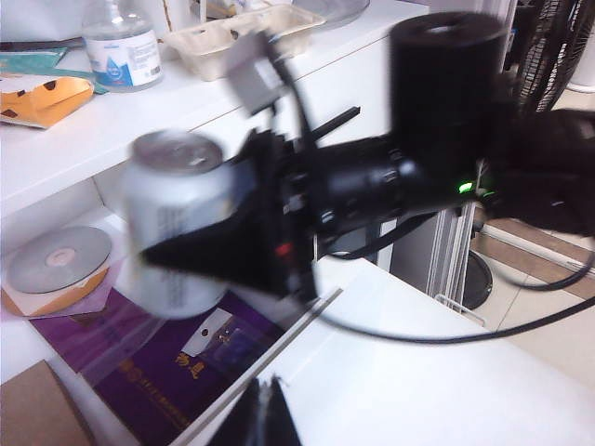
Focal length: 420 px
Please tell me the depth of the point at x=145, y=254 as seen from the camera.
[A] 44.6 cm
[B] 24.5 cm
[B]
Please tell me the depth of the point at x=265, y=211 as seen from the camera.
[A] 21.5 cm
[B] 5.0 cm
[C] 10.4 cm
[A]
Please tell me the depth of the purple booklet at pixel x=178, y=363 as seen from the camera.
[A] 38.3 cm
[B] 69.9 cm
[A]
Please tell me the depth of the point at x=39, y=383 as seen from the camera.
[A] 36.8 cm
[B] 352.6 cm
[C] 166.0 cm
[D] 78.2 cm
[A]
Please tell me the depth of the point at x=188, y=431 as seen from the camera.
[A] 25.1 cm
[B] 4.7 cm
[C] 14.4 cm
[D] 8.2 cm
[A]
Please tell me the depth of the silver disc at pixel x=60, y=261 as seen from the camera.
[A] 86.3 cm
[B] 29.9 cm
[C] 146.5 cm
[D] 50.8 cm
[D]
